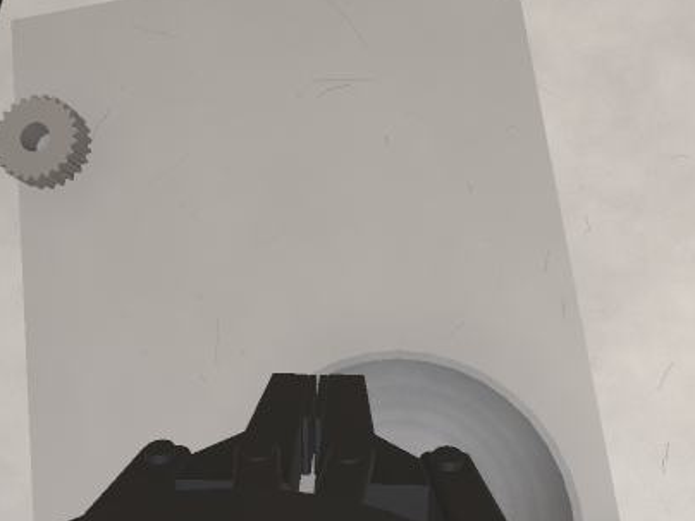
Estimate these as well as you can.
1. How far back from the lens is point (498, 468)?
0.272 meters
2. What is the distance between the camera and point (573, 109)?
0.304 meters
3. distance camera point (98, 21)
0.338 meters
